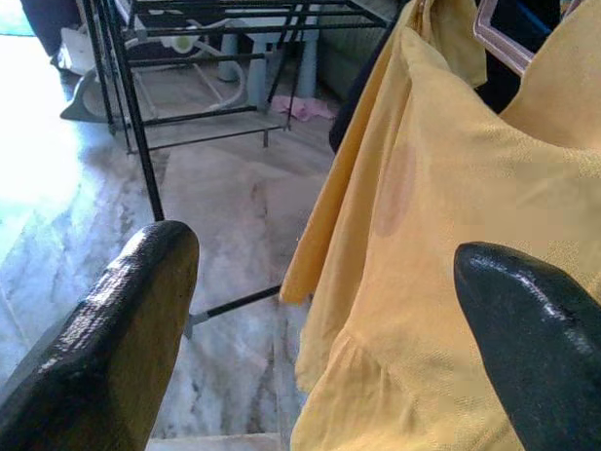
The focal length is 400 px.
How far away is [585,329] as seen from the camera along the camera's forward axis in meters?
0.061

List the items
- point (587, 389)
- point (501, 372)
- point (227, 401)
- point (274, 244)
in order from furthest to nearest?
1. point (274, 244)
2. point (227, 401)
3. point (501, 372)
4. point (587, 389)

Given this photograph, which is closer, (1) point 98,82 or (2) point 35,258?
(2) point 35,258

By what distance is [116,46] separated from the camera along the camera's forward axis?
58.9 cm

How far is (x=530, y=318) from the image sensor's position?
0.070 m

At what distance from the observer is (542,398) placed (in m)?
0.066

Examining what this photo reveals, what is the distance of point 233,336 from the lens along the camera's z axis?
2.577ft

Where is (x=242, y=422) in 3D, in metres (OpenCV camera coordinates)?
(-0.102, 0.343, 0.679)

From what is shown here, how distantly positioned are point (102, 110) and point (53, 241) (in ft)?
1.551

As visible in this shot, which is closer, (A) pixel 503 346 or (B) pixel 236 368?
(A) pixel 503 346

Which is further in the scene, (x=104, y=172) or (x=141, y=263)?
(x=104, y=172)

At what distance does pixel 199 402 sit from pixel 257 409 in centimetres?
10.4

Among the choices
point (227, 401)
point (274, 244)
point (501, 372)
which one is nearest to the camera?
point (501, 372)

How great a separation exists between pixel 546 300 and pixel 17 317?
0.913 metres

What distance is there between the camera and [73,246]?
87.3cm

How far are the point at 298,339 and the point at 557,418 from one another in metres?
0.768

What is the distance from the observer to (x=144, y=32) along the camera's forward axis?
60.0cm

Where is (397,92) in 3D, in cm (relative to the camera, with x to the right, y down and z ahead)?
(6.7, -9.3, 27.1)

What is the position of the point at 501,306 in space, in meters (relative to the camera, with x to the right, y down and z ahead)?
(0.041, 0.016, 0.079)

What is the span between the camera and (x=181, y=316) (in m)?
0.091

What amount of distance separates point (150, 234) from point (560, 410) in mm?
83

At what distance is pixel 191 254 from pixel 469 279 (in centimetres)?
6.8

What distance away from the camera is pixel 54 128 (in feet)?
3.759
